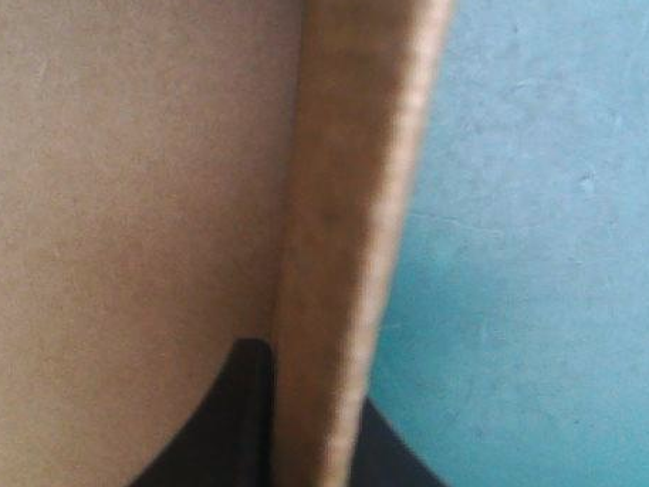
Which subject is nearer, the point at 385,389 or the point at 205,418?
the point at 205,418

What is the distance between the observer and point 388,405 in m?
0.178

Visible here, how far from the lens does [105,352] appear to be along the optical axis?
17.4 centimetres

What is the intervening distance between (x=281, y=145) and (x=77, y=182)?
0.166ft

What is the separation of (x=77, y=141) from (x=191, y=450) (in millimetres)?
105

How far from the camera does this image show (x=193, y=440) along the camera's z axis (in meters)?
0.086

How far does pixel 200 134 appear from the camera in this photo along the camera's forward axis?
0.165 meters

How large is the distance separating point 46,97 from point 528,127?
115mm

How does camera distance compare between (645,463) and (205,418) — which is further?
(645,463)

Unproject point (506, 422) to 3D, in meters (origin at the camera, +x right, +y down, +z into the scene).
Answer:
(0.044, 0.044, 0.179)

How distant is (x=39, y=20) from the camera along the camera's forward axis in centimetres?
16.0

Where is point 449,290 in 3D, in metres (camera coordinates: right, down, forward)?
(0.030, 0.011, 0.173)

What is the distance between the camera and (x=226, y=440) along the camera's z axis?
8.6cm

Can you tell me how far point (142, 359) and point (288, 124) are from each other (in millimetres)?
69

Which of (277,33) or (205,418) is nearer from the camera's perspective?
(205,418)

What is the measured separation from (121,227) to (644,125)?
125mm

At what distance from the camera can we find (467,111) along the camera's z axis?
0.166 metres

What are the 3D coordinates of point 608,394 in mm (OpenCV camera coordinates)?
(68, 36, 179)

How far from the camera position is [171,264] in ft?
0.559

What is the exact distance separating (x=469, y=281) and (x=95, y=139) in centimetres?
9.6

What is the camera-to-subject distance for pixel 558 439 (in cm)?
18.0
